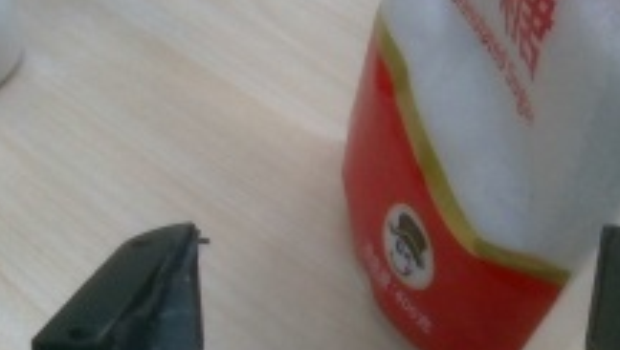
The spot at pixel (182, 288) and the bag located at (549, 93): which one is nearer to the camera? spot at pixel (182, 288)
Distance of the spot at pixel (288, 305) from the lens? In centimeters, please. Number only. 18.5
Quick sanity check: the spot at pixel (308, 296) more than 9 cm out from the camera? yes
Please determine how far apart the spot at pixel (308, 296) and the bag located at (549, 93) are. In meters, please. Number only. 0.101
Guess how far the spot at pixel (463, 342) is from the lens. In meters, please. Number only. 0.155
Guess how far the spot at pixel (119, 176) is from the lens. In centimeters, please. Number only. 21.2
